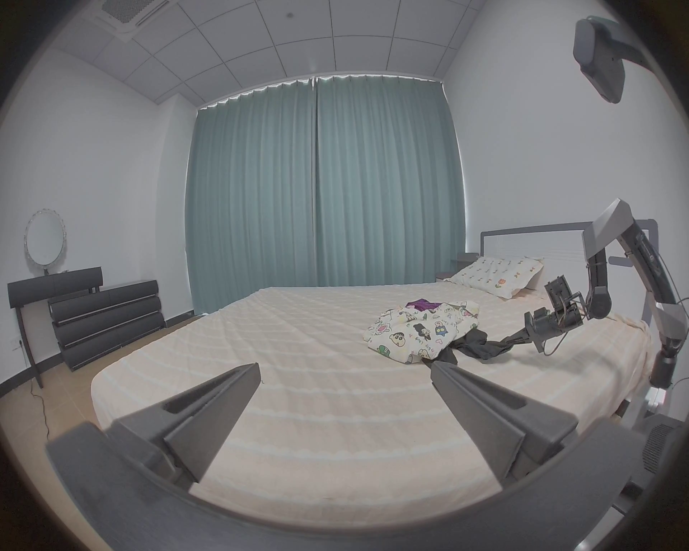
- sensor-to-point at (261, 241) distance: 6.1 feet
- the point at (293, 220) z distance from camera: 6.0 feet
- depth to the point at (309, 191): 5.8 feet
- the point at (397, 167) distance from viewpoint: 5.7 feet
- depth reading for the point at (457, 343): 1.6 feet
